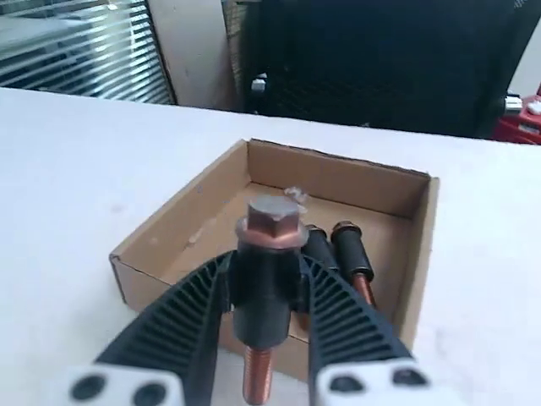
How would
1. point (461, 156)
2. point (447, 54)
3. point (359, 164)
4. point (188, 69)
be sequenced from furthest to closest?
point (188, 69)
point (447, 54)
point (461, 156)
point (359, 164)

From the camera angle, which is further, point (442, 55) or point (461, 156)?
point (442, 55)

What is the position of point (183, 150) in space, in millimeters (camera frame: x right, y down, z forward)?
(-97, -54, 390)

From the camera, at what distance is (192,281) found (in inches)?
4.37

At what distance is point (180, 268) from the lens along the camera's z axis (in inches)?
9.74

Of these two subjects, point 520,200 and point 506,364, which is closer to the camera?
point 506,364

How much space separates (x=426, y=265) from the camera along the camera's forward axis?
7.66 inches

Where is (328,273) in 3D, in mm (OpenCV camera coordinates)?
(15, 21, 115)

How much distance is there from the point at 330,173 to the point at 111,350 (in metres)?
0.229

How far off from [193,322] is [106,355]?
0.82 inches

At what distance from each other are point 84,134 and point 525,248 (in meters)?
0.430

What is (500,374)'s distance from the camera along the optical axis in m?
0.191

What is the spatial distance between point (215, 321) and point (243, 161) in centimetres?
21.8

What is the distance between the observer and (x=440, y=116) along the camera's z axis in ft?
2.333

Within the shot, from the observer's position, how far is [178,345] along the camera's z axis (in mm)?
87

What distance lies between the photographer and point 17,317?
0.223 metres

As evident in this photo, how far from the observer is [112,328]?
216 mm

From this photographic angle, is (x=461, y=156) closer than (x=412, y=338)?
No

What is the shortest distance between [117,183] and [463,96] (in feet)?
2.011

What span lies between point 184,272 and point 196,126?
0.773 feet

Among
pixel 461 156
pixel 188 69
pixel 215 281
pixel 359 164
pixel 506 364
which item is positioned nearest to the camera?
pixel 215 281

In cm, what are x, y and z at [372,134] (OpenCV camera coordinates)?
(10.1, -7.3, 40.8)

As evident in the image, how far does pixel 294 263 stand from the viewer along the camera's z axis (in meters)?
0.118
